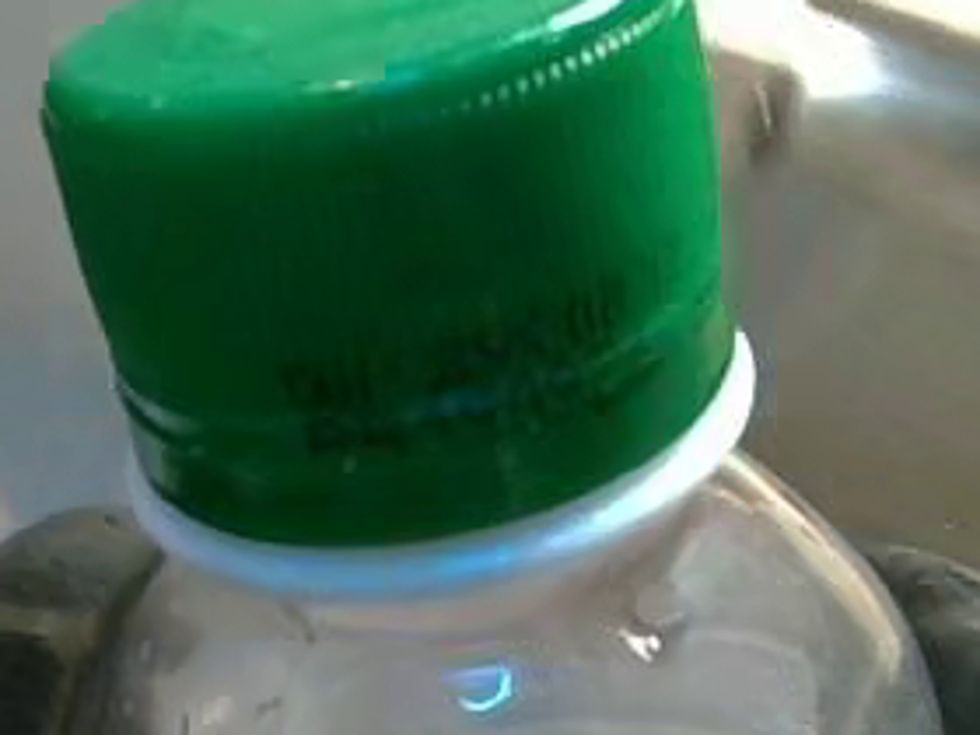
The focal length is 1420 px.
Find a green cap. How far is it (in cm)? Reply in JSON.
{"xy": [393, 215], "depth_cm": 5.8}
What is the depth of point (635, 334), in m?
0.062
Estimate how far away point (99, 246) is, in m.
0.065
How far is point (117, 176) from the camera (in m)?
0.062
